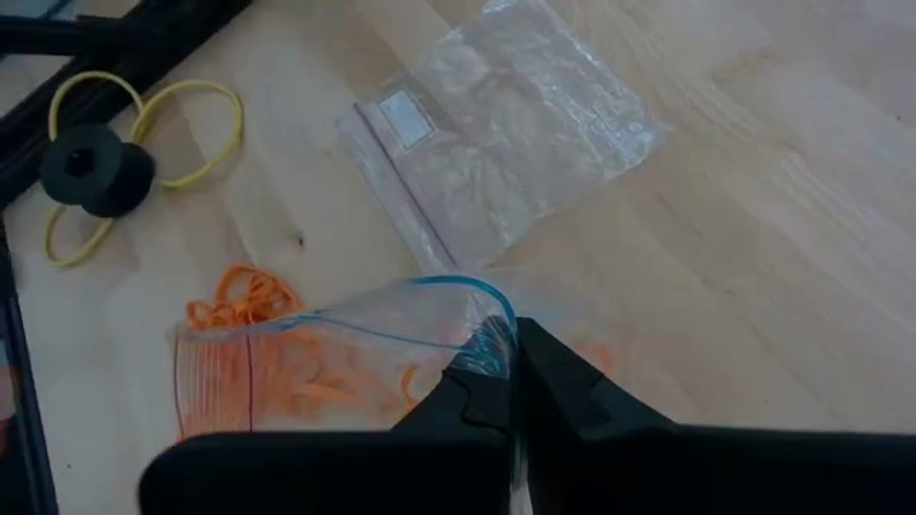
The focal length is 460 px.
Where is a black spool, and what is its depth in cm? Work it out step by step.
Location: (96, 170)
Edge pixels: (77, 204), (117, 137)
Size in pixels = √((117 - 77)² + (204 - 137)²) = 78 px
Real size ≈ 6.0 cm
Distance from the camera = focal length · real size / size in pixels = 460 · 6.0 / 78 = 35.4 cm
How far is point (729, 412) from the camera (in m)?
0.220
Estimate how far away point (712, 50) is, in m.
0.276
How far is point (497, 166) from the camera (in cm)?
29.5
